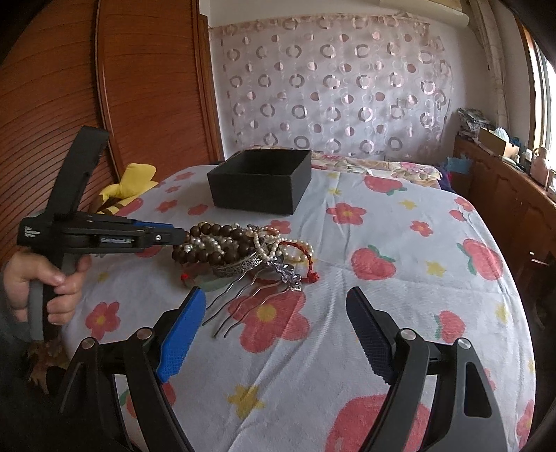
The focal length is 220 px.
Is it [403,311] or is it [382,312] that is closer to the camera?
[382,312]

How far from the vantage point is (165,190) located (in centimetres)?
42.0

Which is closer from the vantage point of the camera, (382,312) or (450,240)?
(382,312)

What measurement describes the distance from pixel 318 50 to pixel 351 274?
2106 mm

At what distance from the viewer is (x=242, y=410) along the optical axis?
0.335 ft

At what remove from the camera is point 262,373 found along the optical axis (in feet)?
0.410

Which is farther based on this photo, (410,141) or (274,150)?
(410,141)

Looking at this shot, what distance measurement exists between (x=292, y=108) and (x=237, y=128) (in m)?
0.650

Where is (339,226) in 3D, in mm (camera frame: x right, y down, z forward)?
(76, 1, 263)

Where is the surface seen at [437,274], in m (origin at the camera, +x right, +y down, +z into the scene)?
(0.168, 0.049, 0.178)

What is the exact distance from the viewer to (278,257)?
0.699 ft

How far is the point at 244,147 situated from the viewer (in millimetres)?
2263

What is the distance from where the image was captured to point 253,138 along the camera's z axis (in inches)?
85.59

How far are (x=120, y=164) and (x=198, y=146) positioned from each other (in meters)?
0.587

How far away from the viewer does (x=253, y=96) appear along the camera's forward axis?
6.247ft

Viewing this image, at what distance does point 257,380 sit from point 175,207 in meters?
0.309

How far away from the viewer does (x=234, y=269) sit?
18.8 centimetres

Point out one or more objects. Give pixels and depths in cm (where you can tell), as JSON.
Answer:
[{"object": "open black box", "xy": [260, 183], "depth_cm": 27.5}, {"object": "yellow plush toy", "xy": [130, 183], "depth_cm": 61.3}, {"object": "brown wooden bead strand", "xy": [214, 243]}, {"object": "wooden wardrobe", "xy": [102, 85]}, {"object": "patterned curtain", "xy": [330, 85], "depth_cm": 164.4}, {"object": "red cord", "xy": [305, 254]}]
